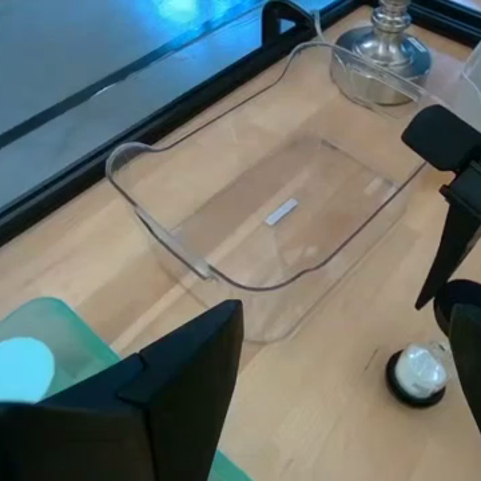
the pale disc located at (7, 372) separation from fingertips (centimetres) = 20.5
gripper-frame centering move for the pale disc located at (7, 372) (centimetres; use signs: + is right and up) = -16.5, -8.3
